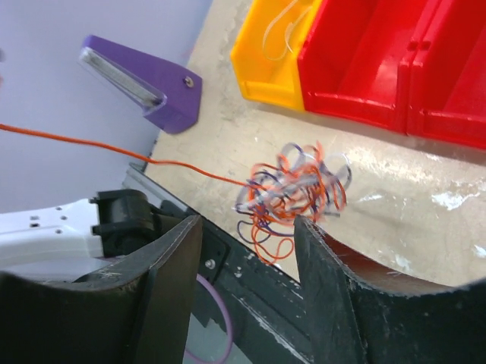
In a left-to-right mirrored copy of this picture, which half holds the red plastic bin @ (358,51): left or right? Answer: Left
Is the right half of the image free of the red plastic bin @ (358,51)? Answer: No
